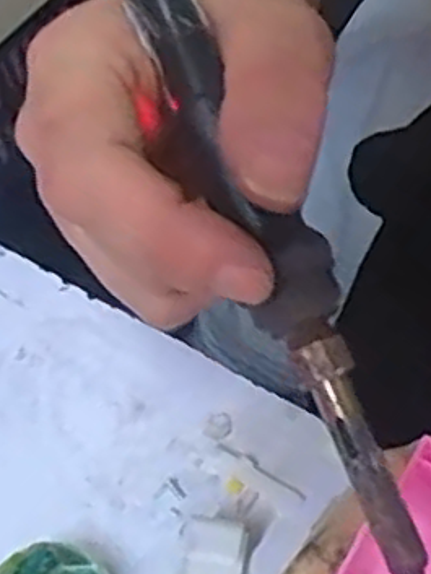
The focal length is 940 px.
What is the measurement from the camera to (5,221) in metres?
0.999

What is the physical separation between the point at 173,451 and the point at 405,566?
107 millimetres

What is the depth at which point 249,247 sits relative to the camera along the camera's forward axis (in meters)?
0.184

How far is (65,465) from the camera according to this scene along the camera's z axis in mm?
283

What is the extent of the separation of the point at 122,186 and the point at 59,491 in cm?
12.8

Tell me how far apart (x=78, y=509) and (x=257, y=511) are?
5.2cm

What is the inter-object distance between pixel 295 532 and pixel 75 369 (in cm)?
8.8

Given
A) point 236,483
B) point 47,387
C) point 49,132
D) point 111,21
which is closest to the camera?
point 49,132

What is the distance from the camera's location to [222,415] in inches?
11.18

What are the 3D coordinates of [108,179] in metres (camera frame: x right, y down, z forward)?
(-0.021, -0.021, 0.182)

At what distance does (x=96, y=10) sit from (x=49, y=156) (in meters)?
0.049

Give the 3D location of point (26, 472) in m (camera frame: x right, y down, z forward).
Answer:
(-0.055, 0.054, 0.285)

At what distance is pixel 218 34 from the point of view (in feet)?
0.685

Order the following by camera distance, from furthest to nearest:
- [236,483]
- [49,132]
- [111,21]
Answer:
1. [236,483]
2. [111,21]
3. [49,132]

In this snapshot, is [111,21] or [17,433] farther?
[17,433]

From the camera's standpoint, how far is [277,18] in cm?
20.6

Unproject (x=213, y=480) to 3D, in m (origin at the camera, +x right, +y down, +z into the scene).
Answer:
(0.000, 0.055, 0.272)

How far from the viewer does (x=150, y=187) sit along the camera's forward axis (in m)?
0.183

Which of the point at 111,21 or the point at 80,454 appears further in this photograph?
the point at 80,454

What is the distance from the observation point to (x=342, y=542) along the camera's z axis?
214 millimetres

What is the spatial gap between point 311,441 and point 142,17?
0.132m

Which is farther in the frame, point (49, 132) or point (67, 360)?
point (67, 360)

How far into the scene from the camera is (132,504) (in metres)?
0.273
